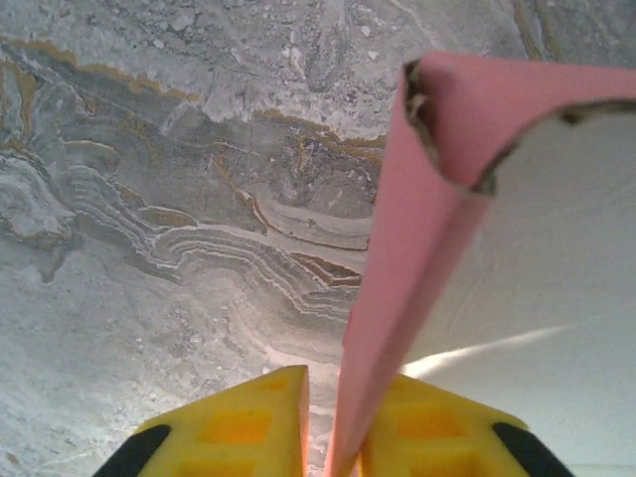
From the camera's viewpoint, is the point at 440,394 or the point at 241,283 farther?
the point at 241,283

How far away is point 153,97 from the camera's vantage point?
4.40 inches

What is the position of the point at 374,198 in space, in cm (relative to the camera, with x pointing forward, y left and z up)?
(11.9, -1.6, 1.2)

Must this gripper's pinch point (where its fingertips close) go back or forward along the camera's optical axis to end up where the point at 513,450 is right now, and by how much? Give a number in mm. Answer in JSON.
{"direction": "back", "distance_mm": 38}

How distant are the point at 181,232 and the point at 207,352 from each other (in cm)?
3.9

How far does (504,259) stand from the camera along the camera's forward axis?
0.380 ft

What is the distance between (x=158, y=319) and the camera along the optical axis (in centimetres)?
12.2

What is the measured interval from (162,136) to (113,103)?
0.016m

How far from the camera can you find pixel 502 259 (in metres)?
0.116

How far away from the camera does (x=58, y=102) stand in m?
0.111

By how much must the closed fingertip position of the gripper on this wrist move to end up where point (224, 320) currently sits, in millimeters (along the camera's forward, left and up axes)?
(30, 32, 9)

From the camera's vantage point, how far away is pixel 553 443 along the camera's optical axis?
5.15 inches

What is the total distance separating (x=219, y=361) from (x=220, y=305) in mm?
19

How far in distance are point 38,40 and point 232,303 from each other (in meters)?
0.093

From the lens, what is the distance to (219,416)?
0.228 feet

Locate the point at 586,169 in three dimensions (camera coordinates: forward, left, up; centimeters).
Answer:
(10.9, -7.4, 2.0)

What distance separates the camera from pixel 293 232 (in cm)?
11.9

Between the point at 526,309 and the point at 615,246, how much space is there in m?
0.031

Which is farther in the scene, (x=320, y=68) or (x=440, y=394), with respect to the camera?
(x=320, y=68)

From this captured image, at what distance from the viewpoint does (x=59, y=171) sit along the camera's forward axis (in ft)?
0.374

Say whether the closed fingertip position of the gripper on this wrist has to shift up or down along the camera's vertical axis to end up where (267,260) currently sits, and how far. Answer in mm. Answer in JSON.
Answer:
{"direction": "up", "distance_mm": 28}

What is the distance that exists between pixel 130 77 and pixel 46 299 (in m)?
0.073

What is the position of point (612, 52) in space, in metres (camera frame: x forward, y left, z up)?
(0.114, -0.086, 0.055)

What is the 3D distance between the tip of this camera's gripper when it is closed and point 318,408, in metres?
0.041

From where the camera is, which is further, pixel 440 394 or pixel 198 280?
pixel 198 280
